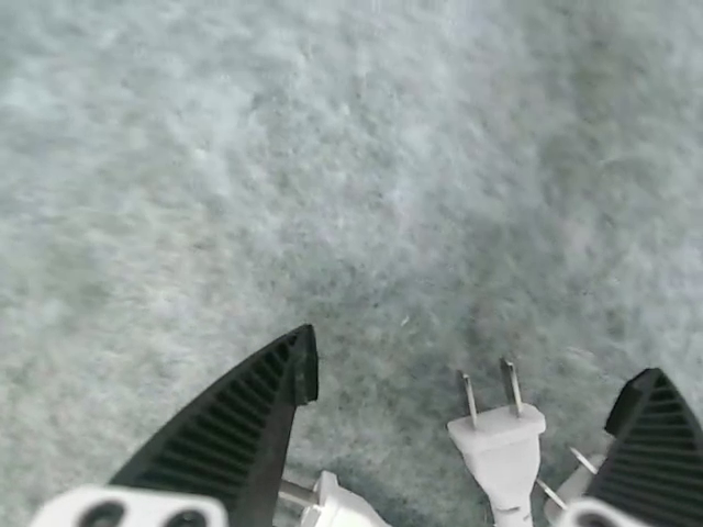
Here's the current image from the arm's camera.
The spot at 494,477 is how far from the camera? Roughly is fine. approximately 132 mm
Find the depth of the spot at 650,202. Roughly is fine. approximately 138 mm
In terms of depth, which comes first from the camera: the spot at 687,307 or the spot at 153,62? the spot at 153,62
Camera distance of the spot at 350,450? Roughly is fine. approximately 136 mm
